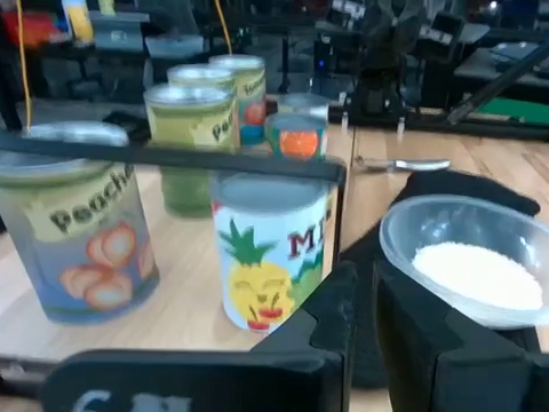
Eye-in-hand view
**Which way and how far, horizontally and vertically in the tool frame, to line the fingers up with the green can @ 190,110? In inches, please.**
left: 4.4 inches, then up: 1.2 inches

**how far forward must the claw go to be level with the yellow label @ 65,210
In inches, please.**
2.8 inches

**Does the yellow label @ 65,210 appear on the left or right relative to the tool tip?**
left

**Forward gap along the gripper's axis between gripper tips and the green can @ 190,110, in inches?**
7.4 inches

